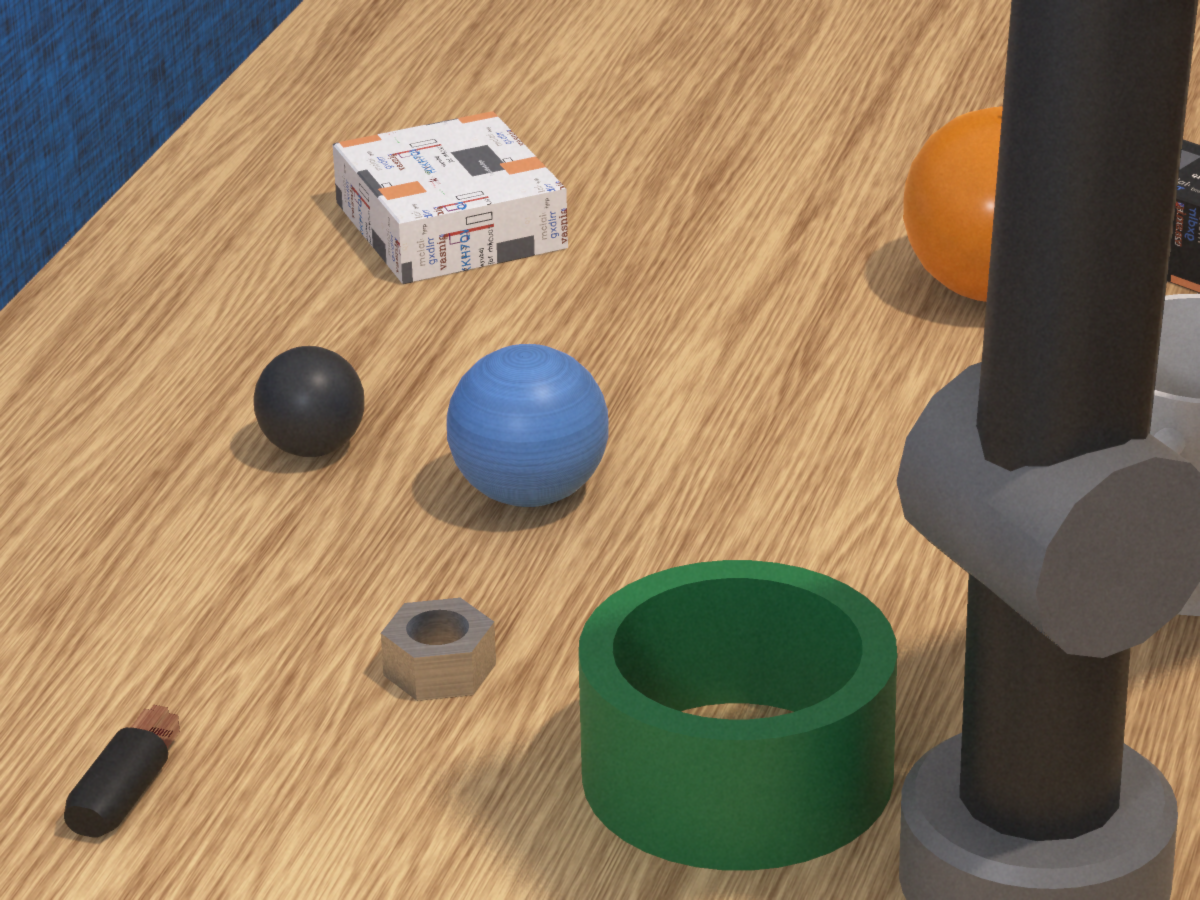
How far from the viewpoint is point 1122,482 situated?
2.986 ft

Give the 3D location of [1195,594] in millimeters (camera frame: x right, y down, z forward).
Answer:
(197, 48, 1135)

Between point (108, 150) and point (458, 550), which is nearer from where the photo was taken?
point (458, 550)

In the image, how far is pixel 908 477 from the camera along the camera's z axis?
95.7 centimetres

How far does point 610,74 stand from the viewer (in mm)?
1512

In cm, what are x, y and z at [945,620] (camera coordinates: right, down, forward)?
(11.5, 5.7, 114.0)

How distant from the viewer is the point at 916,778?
1.008 metres

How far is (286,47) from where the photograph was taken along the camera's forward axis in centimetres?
154.4

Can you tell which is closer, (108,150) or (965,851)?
(965,851)

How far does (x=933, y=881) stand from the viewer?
3.242ft

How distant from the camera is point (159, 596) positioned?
3.814 ft

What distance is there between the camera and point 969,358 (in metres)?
1.290

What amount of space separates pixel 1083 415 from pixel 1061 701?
92 mm

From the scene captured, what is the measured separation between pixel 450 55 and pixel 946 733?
549mm

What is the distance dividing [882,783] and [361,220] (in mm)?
429

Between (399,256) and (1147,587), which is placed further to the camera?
(399,256)

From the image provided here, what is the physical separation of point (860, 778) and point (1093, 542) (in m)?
0.147
